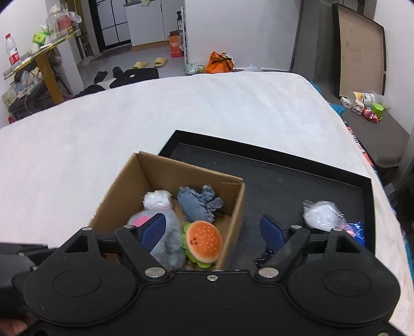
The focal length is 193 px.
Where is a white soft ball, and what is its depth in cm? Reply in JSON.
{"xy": [156, 199], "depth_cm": 25.4}
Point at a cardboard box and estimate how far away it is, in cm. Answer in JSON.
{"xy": [124, 186], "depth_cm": 22.6}
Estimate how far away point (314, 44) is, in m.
1.034
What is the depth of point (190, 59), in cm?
132.2
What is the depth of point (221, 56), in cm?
121.6
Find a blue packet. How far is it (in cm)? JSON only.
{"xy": [358, 232], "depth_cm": 23.4}
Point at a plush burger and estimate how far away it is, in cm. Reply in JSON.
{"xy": [204, 242], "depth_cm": 22.1}
